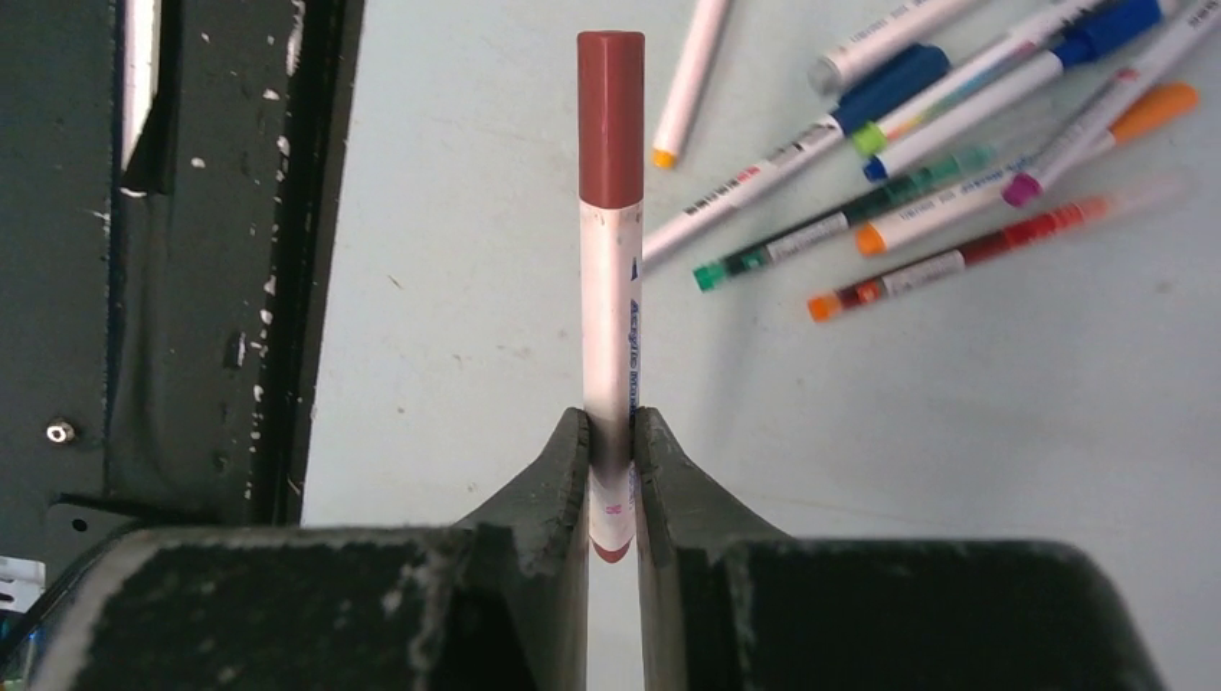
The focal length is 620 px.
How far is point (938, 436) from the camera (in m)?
0.26
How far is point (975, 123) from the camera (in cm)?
21.7
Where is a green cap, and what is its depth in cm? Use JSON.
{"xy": [871, 137], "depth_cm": 21.9}
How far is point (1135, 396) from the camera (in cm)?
25.6
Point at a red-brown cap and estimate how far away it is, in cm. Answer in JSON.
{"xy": [608, 49], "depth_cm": 10.3}
